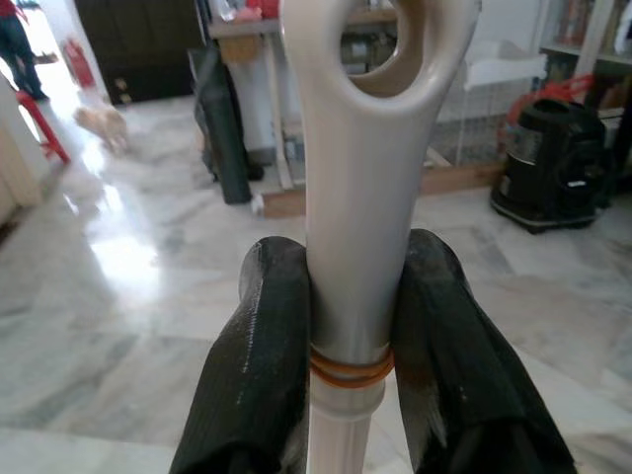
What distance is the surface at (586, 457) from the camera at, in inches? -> 32.5in.
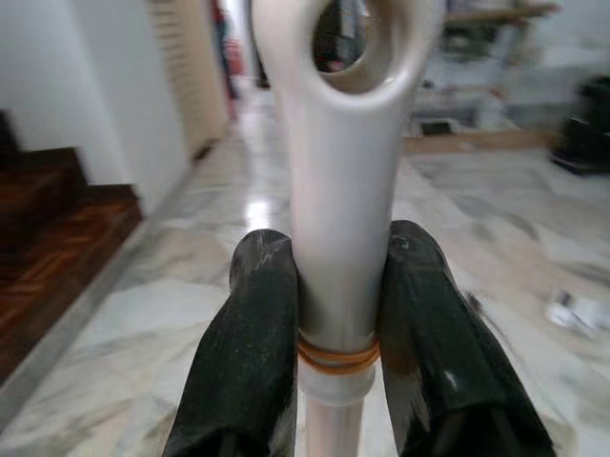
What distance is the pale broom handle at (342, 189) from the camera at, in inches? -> 2.7in.
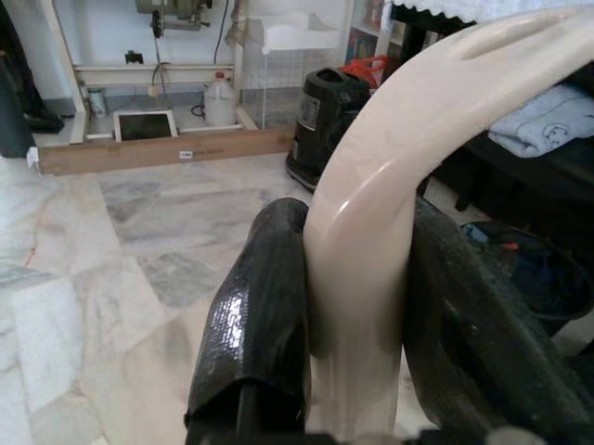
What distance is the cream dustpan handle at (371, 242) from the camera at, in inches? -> 2.4in.
